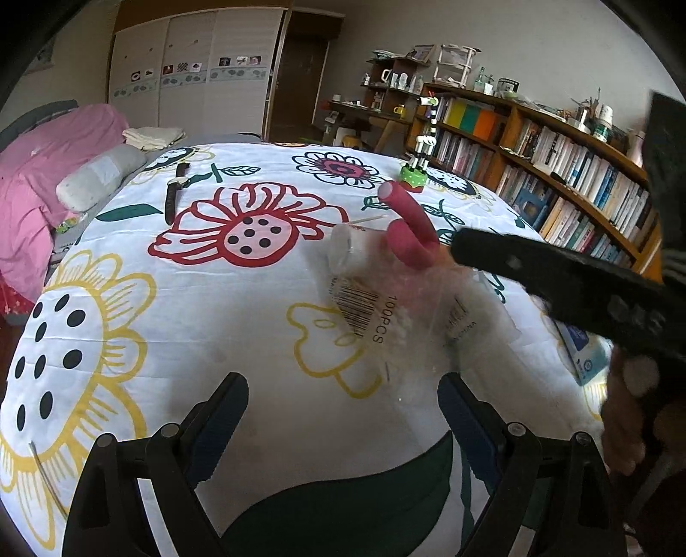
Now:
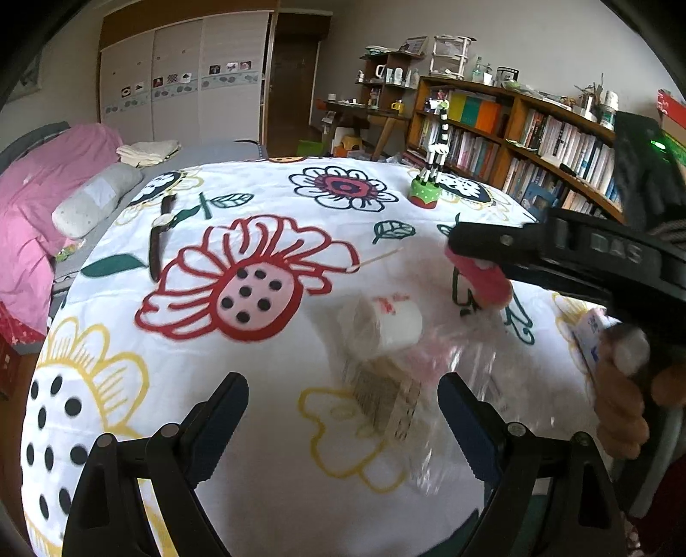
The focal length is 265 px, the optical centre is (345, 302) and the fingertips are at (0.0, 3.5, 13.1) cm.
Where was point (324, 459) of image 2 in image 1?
[305, 359]
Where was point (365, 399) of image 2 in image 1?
[346, 310]
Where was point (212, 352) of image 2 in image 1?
[216, 273]
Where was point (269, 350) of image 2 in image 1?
[266, 274]
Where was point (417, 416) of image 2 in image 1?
[391, 327]
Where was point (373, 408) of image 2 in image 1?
[352, 315]
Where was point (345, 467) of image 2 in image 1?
[323, 369]
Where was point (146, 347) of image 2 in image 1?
[156, 269]
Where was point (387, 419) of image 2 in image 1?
[365, 326]
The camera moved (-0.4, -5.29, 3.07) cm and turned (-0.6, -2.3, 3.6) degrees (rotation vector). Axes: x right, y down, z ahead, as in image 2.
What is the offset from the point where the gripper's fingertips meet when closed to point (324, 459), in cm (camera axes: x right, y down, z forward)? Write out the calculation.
In image 1: (305, 359)
Lens distortion: too large to triangulate
Depth by eye: about 12.9 cm
Right of the camera: about -1.1 cm
Down from the camera: about 8.8 cm
From the fingertips = (right, down, depth) - fingertips = (-1.1, 8.8, 12.9) - (0.0, 3.5, 13.1) = (-1.1, 5.3, -0.2) cm
Between the fingers? no
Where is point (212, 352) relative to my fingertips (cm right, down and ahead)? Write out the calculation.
In image 1: (216, 273)
Lens distortion: too large to triangulate
Depth by eye: about 16.2 cm
Right of the camera: about -9.1 cm
Down from the camera: about 3.4 cm
From the fingertips = (right, down, depth) - fingertips = (-9.1, 3.4, 16.2) - (0.0, 3.5, 13.1) = (-9.1, -0.1, 3.1) cm
Between the fingers? no
